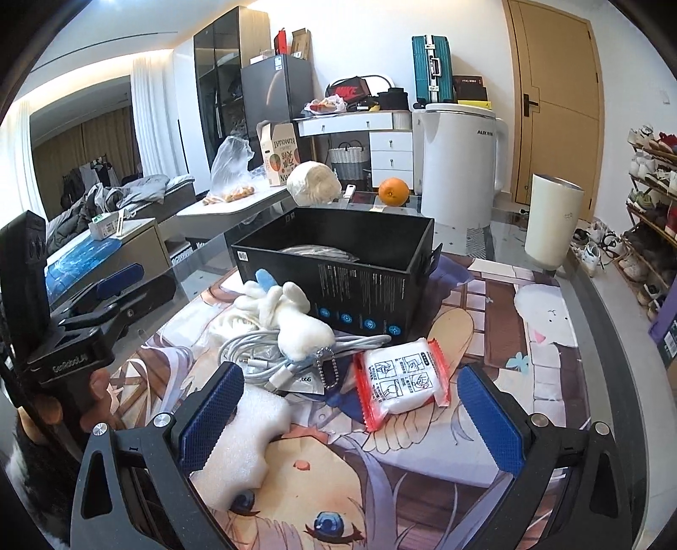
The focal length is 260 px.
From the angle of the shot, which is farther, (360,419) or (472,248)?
(472,248)

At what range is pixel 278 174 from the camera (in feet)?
3.805

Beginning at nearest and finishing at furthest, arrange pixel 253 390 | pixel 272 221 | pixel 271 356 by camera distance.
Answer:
pixel 253 390 < pixel 271 356 < pixel 272 221

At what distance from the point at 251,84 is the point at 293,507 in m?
2.730

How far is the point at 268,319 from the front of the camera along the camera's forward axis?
181 mm

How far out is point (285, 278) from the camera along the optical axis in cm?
22.7

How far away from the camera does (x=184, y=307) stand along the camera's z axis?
280 millimetres

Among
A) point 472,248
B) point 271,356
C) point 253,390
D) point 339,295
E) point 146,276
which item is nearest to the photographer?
point 253,390

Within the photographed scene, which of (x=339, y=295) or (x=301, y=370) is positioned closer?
(x=301, y=370)

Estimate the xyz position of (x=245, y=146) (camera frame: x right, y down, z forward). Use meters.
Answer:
(-0.502, -0.696, 1.015)

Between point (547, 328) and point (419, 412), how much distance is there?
0.546 ft

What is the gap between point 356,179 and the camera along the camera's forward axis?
2072 mm

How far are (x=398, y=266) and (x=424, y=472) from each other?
0.745 ft

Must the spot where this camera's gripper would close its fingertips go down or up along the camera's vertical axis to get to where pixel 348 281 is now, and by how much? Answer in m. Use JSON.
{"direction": "up", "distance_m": 0.045}

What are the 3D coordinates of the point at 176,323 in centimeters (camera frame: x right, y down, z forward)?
(-20.6, 3.6, 25.5)

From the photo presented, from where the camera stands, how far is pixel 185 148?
7.964 ft

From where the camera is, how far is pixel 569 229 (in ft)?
0.816

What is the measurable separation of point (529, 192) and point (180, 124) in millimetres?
4006

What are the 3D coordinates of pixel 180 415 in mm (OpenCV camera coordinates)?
(-56, 40, 65)

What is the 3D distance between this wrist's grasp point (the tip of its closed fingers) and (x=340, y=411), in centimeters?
6.2

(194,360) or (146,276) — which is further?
(146,276)

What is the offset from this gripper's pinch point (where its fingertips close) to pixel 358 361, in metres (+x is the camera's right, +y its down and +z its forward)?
(0.004, 0.013, 0.056)

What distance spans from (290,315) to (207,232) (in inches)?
45.42

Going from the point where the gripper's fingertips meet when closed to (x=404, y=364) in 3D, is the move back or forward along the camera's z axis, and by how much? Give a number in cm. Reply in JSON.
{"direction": "forward", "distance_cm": 4.1}

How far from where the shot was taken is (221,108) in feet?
6.660

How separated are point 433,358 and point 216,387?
0.487ft

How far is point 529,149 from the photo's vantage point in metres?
1.600
